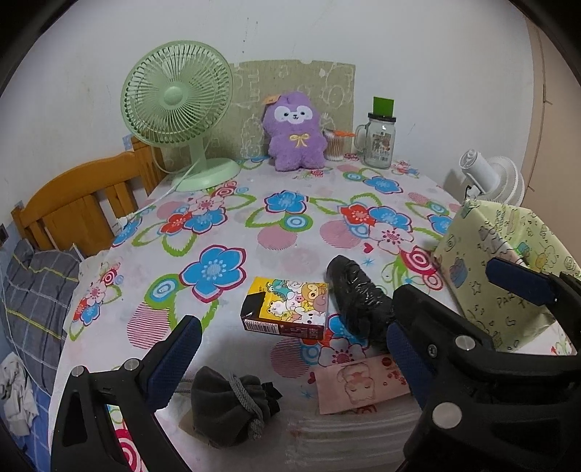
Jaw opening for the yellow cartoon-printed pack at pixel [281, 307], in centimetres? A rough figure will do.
5 centimetres.

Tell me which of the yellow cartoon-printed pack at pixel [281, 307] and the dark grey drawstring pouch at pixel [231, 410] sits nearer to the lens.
The dark grey drawstring pouch.

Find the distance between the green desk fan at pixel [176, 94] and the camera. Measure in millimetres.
267 millimetres.

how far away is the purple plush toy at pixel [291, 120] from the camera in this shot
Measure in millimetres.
449 millimetres.

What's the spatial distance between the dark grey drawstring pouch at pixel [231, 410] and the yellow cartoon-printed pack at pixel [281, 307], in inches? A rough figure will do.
4 inches.

